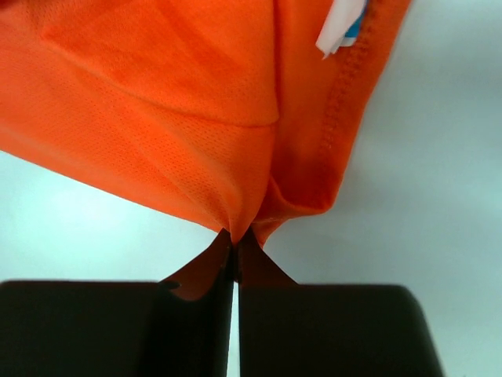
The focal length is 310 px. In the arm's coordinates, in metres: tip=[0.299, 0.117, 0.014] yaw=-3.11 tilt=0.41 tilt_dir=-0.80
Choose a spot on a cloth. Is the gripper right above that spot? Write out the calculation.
Cloth: pixel (205, 111)
Spot straight below the gripper: (241, 221)
Error right in the image ≈ -0.008 m
Error up in the image ≈ 0.059 m
Image right, in the arm's axes = (cos(yaw), sin(yaw)) = (cos(-3.11), sin(-3.11)) = (-1.000, -0.032)
Image up, in the arm's axes = (-sin(yaw), cos(yaw)) = (0.032, -1.000)
Move = error right × image right + error up × image up = -0.008 × (-1.000, -0.032) + 0.059 × (0.032, -1.000) = (0.010, -0.059) m
Target = tip + move = (0.299, 0.117) + (0.010, -0.059) = (0.309, 0.058) m
Length of the move = √(0.010² + (-0.059)²) = 0.060 m
Lined up (within 0.02 m)? 0.060 ≥ 0.02, so no
